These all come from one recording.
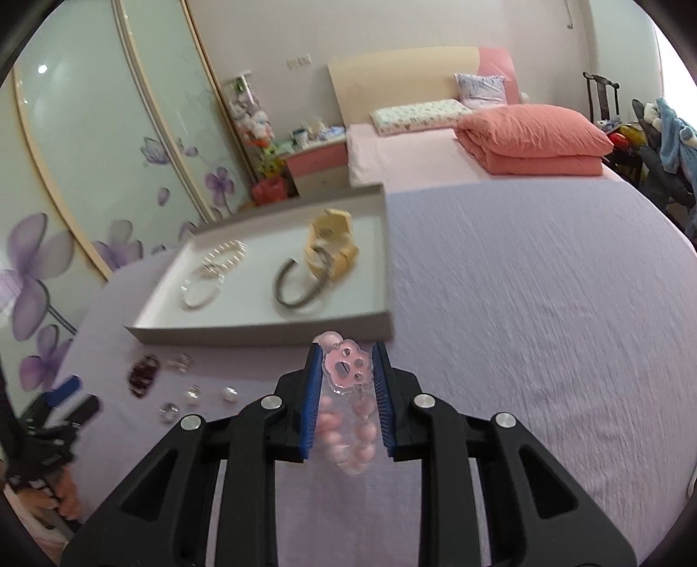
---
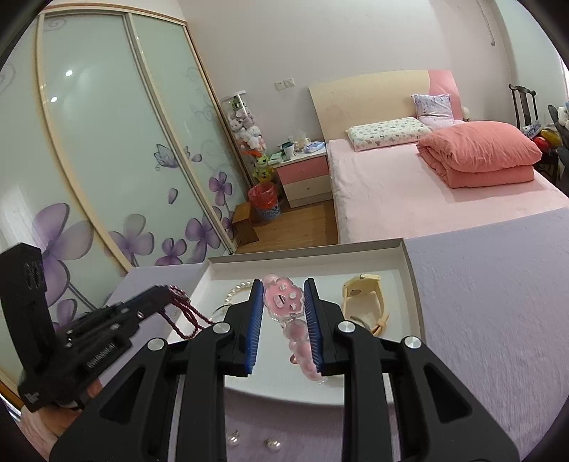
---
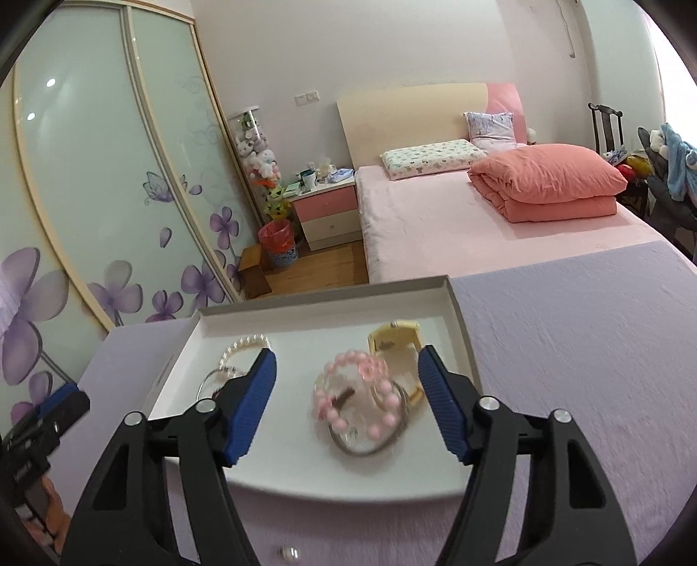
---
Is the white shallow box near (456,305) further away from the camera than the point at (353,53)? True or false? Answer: False
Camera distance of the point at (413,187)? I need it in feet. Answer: Around 4.5 ft
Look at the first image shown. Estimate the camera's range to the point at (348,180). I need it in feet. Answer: Around 6.0 ft
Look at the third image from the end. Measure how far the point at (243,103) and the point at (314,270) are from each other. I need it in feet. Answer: Around 6.4 ft
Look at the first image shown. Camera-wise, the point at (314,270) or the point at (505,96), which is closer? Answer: The point at (314,270)
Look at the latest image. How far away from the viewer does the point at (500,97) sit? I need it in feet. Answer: Around 4.8 ft
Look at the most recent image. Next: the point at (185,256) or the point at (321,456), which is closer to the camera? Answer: The point at (321,456)
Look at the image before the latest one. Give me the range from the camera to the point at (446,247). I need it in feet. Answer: Around 0.8 ft
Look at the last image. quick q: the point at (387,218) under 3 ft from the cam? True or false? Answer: False
